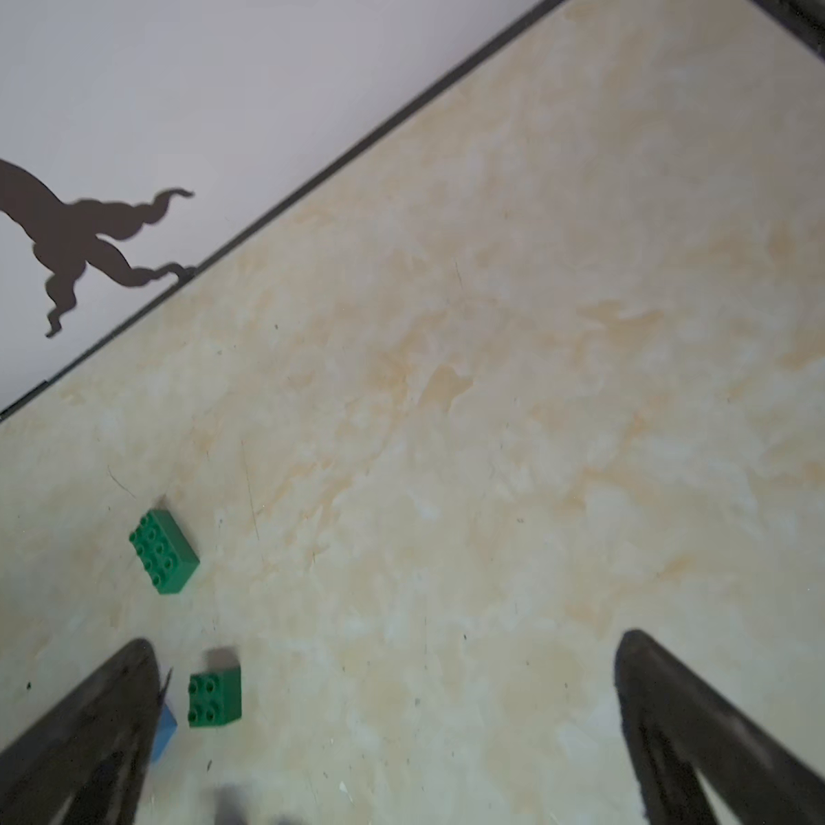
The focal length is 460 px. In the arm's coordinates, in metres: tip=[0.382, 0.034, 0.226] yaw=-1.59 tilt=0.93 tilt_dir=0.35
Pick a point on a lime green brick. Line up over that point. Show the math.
Lime green brick: at (163, 551)
Spot straight below the gripper: (546, 622)
Offset right in the picture: about -0.296 m
Offset up in the picture: about 0.043 m
Picture right, in the arm's axes = (cos(yaw), sin(yaw)) = (cos(-1.59), sin(-1.59)) = (-0.019, -1.000)
Picture up, in the arm's axes = (-sin(yaw), cos(yaw)) = (1.000, -0.019)
Move = offset right * picture right + offset up * picture up = -0.296 * (-0.019, -1.000) + 0.043 * (1.000, -0.019) = (0.049, 0.295) m
New position = tip + move = (0.382, 0.034) + (0.049, 0.295) = (0.431, 0.329) m
Length of the move = sqrt(0.049^2 + 0.295^2) = 0.299 m
Lined up before the move (within 0.02 m)? 0.299 >= 0.02, so no
